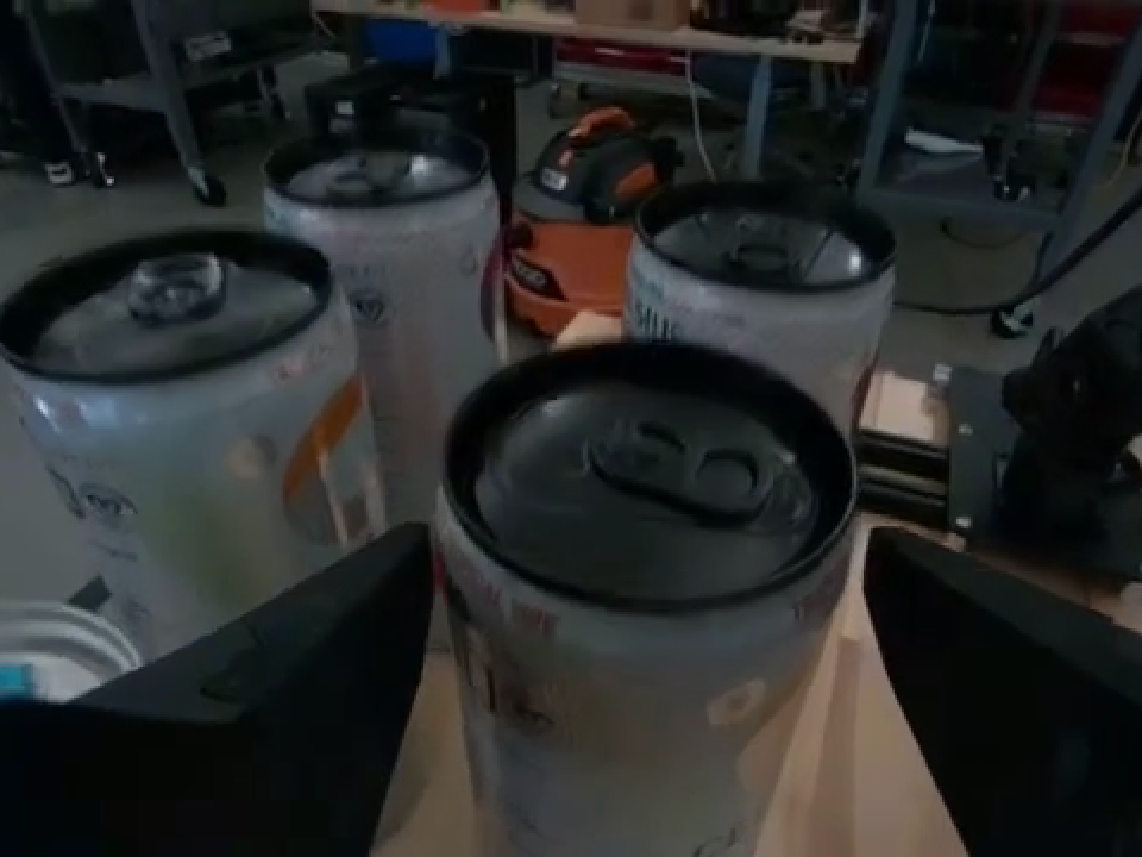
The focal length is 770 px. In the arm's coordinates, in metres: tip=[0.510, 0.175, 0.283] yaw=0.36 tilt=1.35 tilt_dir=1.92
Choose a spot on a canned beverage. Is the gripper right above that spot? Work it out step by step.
Canned beverage: pixel (174, 336)
Going straight down, the gripper lands at: (671, 570)
Offset right in the image ≈ -0.076 m
Offset up in the image ≈ 0.028 m
Image right, in the arm's axes = (cos(yaw), sin(yaw)) = (cos(0.36), sin(0.36)) = (0.936, 0.352)
Image up, in the arm's axes = (-sin(yaw), cos(yaw)) = (-0.352, 0.936)
Move = offset right * image right + offset up * image up = -0.076 * (0.936, 0.352) + 0.028 * (-0.352, 0.936) = (-0.081, -0.001) m
Goal = tip + move = (0.510, 0.175) + (-0.081, -0.001) = (0.429, 0.174) m
Distance to move = sqrt((-0.081)^2 + (-0.001)^2) = 0.081 m
Lined up (within 0.02 m)? 0.081 >= 0.02, so no
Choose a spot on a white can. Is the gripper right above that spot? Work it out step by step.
White can: pixel (381, 194)
Going straight down, the gripper lands at: (671, 570)
Offset right in the image ≈ -0.061 m
Offset up in the image ≈ 0.098 m
Image right, in the arm's axes = (cos(yaw), sin(yaw)) = (cos(0.36), sin(0.36)) = (0.936, 0.352)
Image up, in the arm's axes = (-sin(yaw), cos(yaw)) = (-0.352, 0.936)
Move = offset right * image right + offset up * image up = -0.061 * (0.936, 0.352) + 0.098 * (-0.352, 0.936) = (-0.092, 0.070) m
Goal = tip + move = (0.510, 0.175) + (-0.092, 0.070) = (0.418, 0.245) m
Distance to move = sqrt((-0.092)^2 + 0.070^2) = 0.116 m
Lined up (within 0.02 m)? 0.116 >= 0.02, so no
